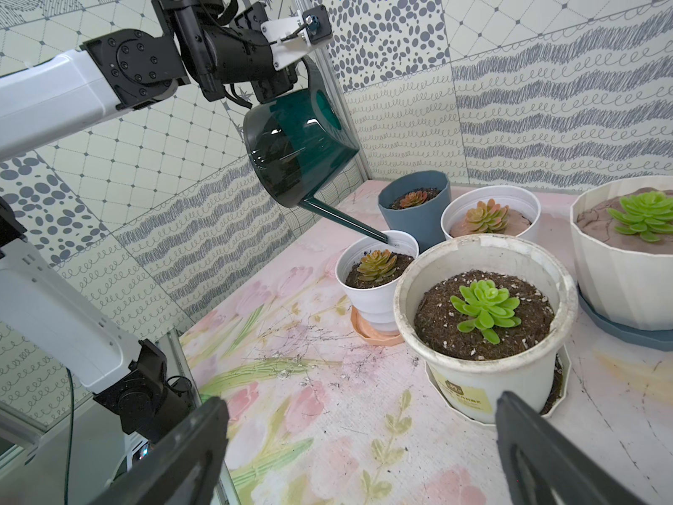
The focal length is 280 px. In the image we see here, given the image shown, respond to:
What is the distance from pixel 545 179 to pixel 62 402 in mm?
1142

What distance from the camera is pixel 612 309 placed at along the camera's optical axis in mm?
306

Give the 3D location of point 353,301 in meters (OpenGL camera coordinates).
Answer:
(0.026, -0.065, -0.404)

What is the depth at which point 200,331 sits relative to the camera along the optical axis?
0.708m

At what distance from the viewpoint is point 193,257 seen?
755 millimetres

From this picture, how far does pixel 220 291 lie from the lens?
0.815m

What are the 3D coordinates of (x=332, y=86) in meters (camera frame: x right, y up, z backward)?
(-0.008, 0.478, -0.862)

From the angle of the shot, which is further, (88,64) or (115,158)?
(115,158)

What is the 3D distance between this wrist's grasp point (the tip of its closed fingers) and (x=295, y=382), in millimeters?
412

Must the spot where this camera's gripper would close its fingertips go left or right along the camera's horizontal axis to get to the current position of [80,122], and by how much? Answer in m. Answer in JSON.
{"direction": "left", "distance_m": 0.271}

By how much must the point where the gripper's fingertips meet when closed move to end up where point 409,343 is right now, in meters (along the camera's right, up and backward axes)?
(0.063, -0.031, -0.169)

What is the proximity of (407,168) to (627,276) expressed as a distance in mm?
655

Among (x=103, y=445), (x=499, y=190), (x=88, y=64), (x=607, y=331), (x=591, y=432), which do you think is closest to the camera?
(x=591, y=432)

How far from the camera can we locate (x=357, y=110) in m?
0.872

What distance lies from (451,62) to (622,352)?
0.565 meters

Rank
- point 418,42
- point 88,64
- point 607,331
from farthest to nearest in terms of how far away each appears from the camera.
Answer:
1. point 418,42
2. point 607,331
3. point 88,64

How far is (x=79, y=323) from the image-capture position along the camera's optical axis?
372 millimetres

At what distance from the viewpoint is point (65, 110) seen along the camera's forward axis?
0.981 ft

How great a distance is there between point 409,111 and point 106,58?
633mm

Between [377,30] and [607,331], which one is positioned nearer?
[607,331]

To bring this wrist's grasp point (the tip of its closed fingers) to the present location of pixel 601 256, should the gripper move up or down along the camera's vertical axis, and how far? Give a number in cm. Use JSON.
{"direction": "up", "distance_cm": 4.5}

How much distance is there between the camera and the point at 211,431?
0.301 ft

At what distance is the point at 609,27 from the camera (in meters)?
0.381

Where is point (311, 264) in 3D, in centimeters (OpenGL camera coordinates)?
(-6.1, -2.8, -72.1)

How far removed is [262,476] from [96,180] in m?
0.612

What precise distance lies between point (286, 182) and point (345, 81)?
54.1 centimetres

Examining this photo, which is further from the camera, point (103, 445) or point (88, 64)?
point (103, 445)
